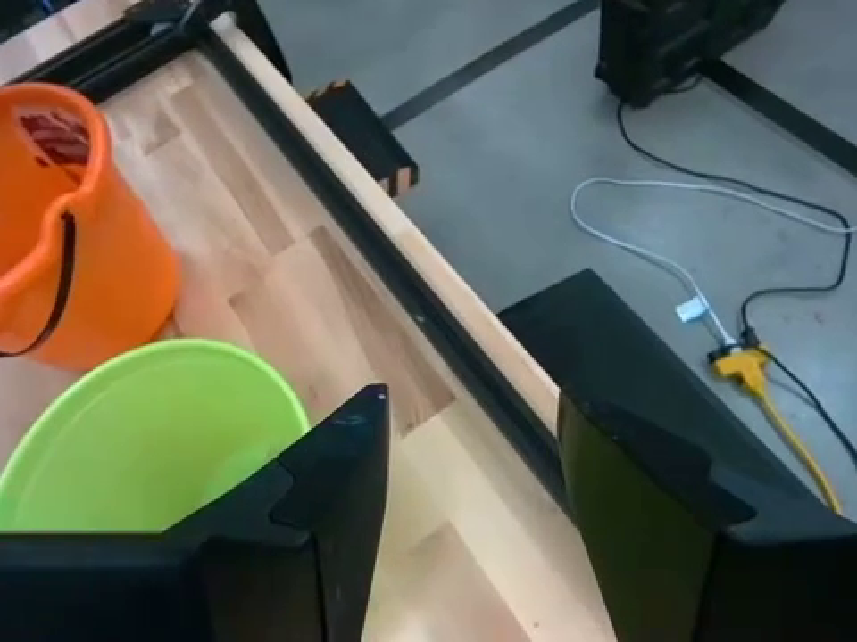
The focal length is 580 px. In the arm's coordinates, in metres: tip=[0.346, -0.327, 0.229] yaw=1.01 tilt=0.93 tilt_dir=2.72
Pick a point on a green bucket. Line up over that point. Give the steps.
Green bucket: pixel (179, 418)
Spot straight below the gripper: (531, 583)
Offset right in the image ~ -0.174 m
Offset up in the image ~ 0.075 m
Image right, in the arm's axes = (cos(yaw), sin(yaw)) = (cos(1.01), sin(1.01)) = (0.532, 0.847)
Image up, in the arm's axes = (-sin(yaw), cos(yaw)) = (-0.847, 0.532)
Move = offset right * image right + offset up * image up = -0.174 * (0.532, 0.847) + 0.075 * (-0.847, 0.532) = (-0.156, -0.107) m
New position = tip + move = (0.346, -0.327) + (-0.156, -0.107) = (0.190, -0.434) m
Length of the move = sqrt((-0.156)**2 + (-0.107)**2) = 0.189 m
Already lined up (within 0.02 m)? 0.189 >= 0.02, so no
